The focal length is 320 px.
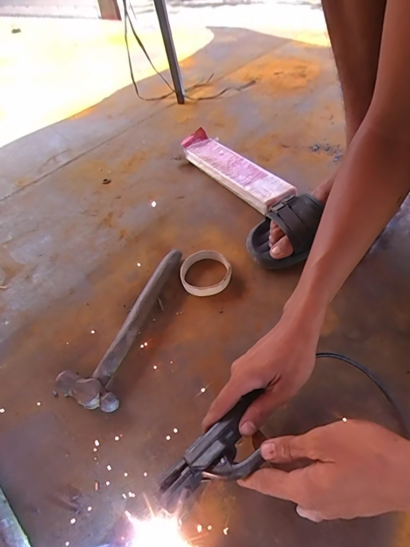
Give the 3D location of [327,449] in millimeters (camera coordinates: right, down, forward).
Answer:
(94, 135, 244)

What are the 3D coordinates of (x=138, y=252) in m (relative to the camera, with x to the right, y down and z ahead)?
(-0.126, -0.040, 0.604)

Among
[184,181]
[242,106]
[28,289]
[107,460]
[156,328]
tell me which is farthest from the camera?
[242,106]

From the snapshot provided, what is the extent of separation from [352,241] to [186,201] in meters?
0.42

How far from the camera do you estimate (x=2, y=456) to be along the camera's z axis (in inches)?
15.45

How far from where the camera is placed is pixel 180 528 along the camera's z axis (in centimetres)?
31.6

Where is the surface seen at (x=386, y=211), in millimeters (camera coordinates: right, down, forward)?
(197, -67, 344)

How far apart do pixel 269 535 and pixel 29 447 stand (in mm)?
297

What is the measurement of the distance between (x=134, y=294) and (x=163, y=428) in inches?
8.90

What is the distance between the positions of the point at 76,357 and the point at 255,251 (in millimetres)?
330

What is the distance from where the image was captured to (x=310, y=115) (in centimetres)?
91.3

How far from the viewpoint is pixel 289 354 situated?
0.32 m

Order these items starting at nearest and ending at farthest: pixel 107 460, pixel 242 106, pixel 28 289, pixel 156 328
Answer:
pixel 107 460 < pixel 156 328 < pixel 28 289 < pixel 242 106

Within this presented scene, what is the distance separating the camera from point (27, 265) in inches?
24.08

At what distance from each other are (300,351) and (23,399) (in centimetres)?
37.4

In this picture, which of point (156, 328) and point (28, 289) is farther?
point (28, 289)

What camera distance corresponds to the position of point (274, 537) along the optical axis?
304 mm

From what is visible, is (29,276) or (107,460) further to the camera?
(29,276)

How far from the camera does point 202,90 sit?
115.2 centimetres

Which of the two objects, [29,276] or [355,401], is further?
[29,276]

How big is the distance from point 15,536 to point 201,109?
107.9cm

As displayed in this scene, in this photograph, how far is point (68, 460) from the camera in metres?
0.38

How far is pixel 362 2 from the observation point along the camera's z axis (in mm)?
374
